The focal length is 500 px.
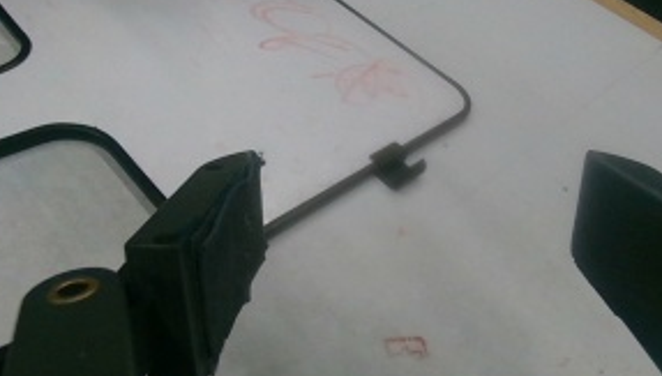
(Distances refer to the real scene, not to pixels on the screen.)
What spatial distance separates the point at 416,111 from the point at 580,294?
4.26 inches

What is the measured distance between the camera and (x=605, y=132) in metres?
0.264

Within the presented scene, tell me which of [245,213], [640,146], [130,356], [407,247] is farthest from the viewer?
[640,146]

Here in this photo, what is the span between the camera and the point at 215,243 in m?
0.077

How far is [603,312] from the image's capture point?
183 millimetres

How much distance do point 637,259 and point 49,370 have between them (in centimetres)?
8.4

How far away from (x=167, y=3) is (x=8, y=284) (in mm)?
161

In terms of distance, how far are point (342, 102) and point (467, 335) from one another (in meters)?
0.118

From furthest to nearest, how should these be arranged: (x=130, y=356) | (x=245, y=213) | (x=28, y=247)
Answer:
(x=28, y=247), (x=245, y=213), (x=130, y=356)

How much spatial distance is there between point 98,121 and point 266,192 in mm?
71

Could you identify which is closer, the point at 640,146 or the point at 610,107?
the point at 640,146

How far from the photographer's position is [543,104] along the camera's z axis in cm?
27.1

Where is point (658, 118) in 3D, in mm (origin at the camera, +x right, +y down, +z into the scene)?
(199, -42, 284)

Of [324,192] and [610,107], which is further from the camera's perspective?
[610,107]

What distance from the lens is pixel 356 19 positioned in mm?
285

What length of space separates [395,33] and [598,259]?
0.226m

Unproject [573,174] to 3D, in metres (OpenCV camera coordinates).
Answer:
(0.119, -0.007, 0.234)

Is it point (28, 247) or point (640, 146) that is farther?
point (640, 146)

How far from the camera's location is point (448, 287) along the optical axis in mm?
179

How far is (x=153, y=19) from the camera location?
249mm

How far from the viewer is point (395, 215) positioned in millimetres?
197

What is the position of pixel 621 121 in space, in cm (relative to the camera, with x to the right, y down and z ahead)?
(17.0, -3.9, 27.5)

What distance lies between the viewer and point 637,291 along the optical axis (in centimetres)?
7.9
